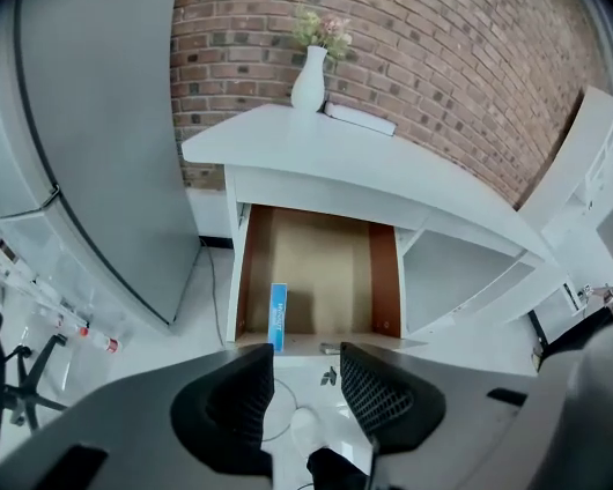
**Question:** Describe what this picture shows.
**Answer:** A gripper's two dark fingers point toward an open drawer in a white cabinet, with a slim blue object at the drawer's front, a vase of flowers on top and a wall behind.

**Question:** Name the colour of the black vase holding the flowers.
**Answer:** The vase is white, not black.

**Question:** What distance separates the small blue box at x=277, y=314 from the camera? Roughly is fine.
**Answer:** I'd estimate 220 mm.

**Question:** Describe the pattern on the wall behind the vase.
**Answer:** Reddish-brown bricks with pale mortar lines.

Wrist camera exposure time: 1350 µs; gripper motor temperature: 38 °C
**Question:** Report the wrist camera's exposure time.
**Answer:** 1350 µs

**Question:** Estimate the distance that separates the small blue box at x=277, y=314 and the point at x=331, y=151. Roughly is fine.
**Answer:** Approximately 225 mm.

